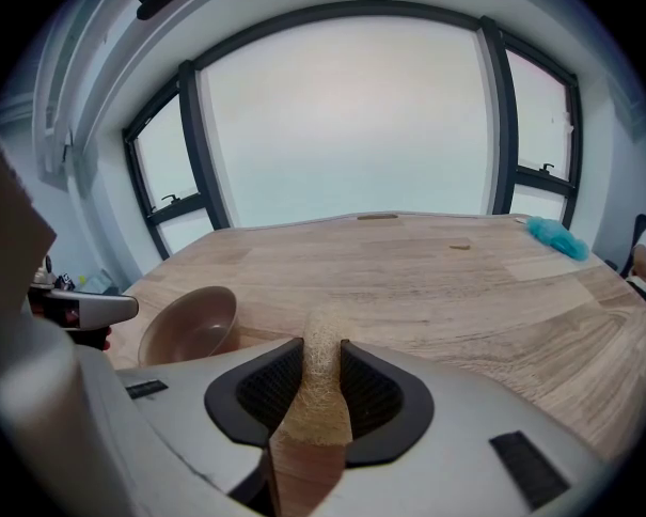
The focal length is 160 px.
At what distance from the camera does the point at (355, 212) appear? 0.799 m
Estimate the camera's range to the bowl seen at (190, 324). 0.155 m
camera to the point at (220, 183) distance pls 0.812 m
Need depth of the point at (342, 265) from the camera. 0.254 m
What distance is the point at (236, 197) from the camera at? 0.852 m
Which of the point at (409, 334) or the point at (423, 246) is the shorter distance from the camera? the point at (409, 334)
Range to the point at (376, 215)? 0.455 m
